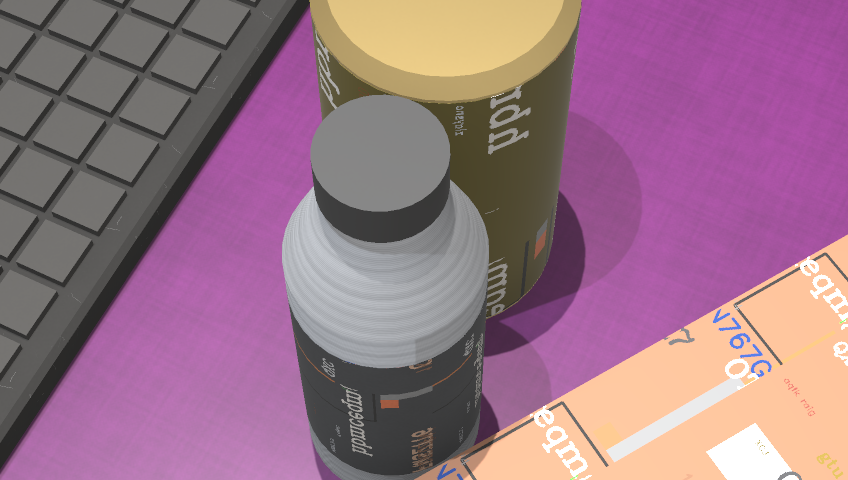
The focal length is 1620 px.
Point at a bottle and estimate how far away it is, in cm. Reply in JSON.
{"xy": [387, 293], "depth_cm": 36.2}
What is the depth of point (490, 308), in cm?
47.1
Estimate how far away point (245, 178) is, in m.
0.506
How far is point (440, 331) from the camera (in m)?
0.374
